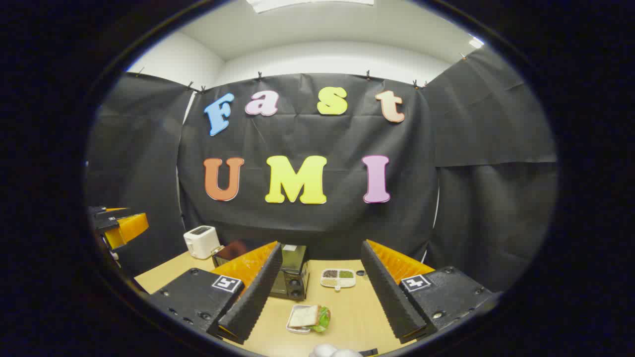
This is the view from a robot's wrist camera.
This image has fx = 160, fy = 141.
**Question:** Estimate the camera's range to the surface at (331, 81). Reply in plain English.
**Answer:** Looking through the camera, the surface at (331, 81) is about 0.860 m away.

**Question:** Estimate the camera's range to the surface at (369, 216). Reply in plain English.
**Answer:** Looking through the camera, the surface at (369, 216) is about 0.838 m away.

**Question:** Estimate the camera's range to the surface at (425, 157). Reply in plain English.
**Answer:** Looking through the camera, the surface at (425, 157) is about 0.818 m away.

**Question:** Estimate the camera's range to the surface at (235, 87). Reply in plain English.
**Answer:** Looking through the camera, the surface at (235, 87) is about 0.828 m away.

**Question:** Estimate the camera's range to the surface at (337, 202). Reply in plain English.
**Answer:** Looking through the camera, the surface at (337, 202) is about 0.847 m away.

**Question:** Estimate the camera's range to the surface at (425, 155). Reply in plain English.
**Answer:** Looking through the camera, the surface at (425, 155) is about 0.819 m away.

